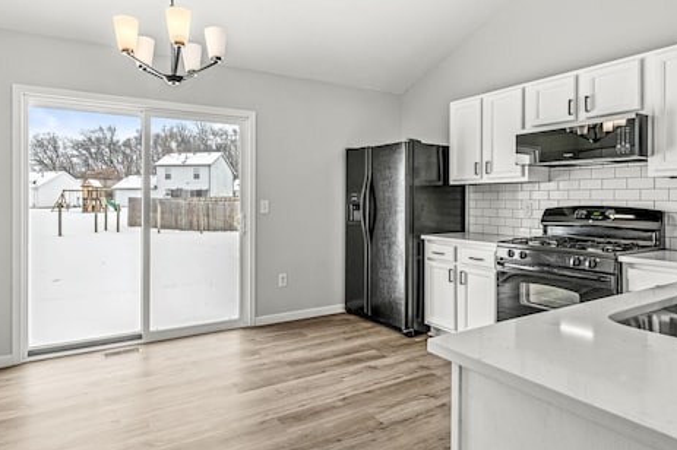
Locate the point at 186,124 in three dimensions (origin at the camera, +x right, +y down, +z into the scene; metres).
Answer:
(-1.35, -0.89, 3.93)

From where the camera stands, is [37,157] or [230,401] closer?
[230,401]

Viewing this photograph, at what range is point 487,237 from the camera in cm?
400

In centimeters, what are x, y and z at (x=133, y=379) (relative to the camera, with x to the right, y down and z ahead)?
(-139, 104, 305)

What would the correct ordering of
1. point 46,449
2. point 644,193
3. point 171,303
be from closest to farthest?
point 46,449 → point 644,193 → point 171,303

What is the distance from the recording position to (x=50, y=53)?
3252 millimetres

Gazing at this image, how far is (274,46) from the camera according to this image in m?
3.94

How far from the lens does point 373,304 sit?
4.49 metres

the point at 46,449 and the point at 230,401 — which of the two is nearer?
the point at 46,449

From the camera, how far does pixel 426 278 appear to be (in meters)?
4.13

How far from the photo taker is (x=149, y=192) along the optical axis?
147 inches

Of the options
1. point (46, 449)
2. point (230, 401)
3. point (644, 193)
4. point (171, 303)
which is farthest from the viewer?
point (171, 303)

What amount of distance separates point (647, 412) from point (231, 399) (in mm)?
2475

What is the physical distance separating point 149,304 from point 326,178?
6.80 ft

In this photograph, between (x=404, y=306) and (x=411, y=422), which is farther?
(x=404, y=306)

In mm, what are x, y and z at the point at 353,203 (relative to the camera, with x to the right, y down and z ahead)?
(139, -222, 4685)

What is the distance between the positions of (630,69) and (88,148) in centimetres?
394

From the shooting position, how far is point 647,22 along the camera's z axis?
10.6 feet

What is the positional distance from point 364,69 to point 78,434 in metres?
3.84

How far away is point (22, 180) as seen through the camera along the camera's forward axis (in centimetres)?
320

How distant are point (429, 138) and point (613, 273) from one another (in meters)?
2.46

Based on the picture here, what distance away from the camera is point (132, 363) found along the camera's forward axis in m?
3.34

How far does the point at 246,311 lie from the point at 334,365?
125 cm
